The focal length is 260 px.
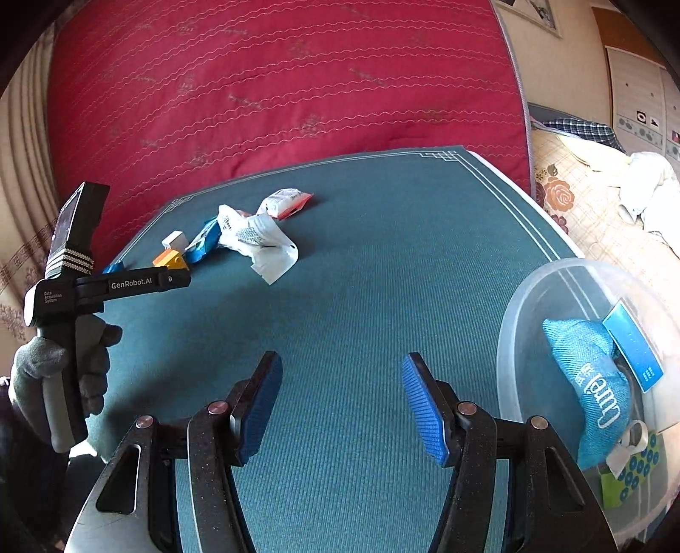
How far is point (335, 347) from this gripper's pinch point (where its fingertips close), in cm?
6.3

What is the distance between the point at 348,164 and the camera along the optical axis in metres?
0.493

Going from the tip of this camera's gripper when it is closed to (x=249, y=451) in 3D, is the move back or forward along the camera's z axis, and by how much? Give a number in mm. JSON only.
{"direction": "back", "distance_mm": 61}

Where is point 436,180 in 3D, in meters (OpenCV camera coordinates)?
(0.155, -0.175, 0.378)

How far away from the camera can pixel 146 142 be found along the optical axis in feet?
1.716

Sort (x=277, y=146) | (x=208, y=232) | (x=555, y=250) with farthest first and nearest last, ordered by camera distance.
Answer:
(x=277, y=146), (x=208, y=232), (x=555, y=250)

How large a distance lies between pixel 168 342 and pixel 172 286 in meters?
0.064

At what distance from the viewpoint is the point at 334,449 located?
0.136 m

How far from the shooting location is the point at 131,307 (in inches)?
11.01

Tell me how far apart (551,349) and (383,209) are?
0.852 feet

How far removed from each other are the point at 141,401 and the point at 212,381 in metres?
0.086

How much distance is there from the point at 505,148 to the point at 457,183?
0.414m

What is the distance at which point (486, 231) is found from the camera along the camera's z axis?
0.262 m

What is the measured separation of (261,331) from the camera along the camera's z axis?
0.216m

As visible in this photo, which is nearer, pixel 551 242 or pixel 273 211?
pixel 551 242

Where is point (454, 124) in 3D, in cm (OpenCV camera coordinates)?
(30.0, -42.9, 54.0)

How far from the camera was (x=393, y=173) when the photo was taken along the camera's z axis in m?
0.418

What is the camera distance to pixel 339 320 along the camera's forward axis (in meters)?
0.211

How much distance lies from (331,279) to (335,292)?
0.019 metres

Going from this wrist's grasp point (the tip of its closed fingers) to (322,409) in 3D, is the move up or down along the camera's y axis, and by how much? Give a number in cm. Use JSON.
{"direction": "down", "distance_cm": 4.2}

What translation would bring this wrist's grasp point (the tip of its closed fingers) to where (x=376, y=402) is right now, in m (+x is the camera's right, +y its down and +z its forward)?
(0.022, 0.035, 0.025)

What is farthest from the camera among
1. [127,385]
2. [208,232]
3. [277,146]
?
[277,146]

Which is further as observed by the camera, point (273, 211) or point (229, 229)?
point (273, 211)

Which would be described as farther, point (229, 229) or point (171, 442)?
point (229, 229)

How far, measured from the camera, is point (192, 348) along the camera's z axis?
0.698 ft

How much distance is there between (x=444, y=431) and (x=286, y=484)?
10.9cm

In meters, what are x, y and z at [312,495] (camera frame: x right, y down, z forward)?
(-0.016, 0.118, 0.115)
